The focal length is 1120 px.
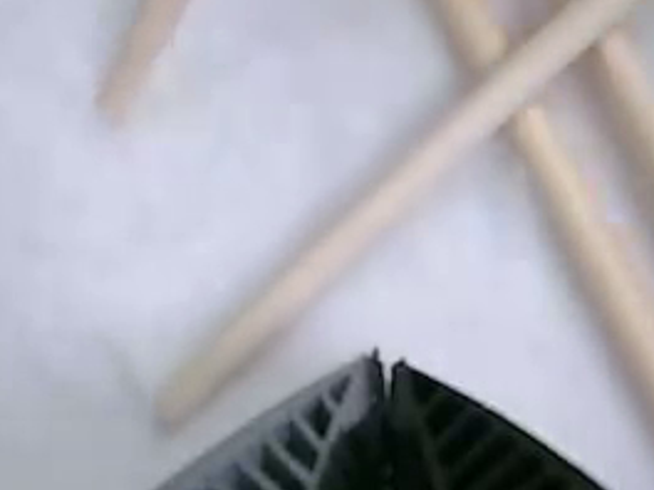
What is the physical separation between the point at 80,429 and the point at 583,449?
0.212 ft

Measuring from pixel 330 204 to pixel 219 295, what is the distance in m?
0.019

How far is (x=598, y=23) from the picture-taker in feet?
0.459

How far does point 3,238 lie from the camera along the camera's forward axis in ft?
0.516

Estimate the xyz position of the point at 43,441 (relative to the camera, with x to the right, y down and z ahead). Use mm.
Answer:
(-36, 25, 152)

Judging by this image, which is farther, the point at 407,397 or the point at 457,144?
the point at 457,144

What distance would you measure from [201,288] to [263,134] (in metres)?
0.022

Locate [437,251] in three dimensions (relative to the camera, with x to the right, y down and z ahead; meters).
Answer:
(0.014, 0.001, 0.142)

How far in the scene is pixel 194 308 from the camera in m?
0.149

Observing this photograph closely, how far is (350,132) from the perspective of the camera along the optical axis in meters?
0.147

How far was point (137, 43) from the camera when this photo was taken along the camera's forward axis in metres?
0.156

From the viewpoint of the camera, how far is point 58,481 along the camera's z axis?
0.493 ft

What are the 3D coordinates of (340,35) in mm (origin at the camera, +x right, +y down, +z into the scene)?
(2, -28, 149)

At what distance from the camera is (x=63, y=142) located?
157mm

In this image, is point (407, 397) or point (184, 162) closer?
point (407, 397)

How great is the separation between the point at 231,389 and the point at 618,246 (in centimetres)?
5.2

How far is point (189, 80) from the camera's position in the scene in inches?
6.06

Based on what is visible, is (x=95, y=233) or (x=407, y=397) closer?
(x=407, y=397)

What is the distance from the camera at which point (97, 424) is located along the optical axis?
0.492 feet

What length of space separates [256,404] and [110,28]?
0.184 feet

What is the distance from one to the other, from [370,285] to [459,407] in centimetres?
3.0
